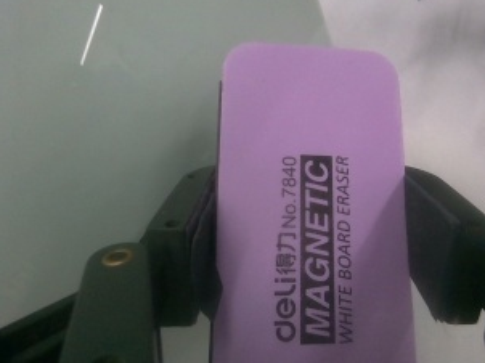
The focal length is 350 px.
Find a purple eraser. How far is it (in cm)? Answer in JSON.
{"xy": [317, 304], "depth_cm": 7.7}
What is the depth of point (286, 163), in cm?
8.3
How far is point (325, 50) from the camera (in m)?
0.09
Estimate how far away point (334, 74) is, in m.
0.09
